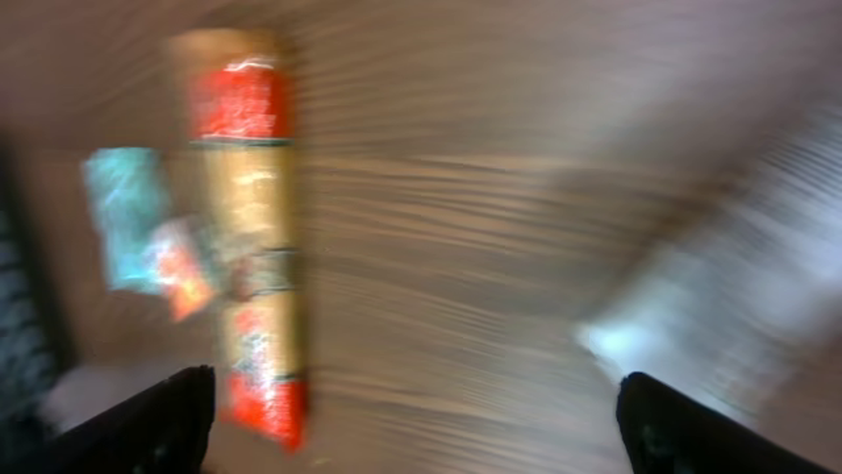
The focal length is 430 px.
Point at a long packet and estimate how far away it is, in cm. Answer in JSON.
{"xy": [229, 59], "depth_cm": 26.3}
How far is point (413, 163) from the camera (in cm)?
25.5
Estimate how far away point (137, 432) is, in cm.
7.0
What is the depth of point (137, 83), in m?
0.366
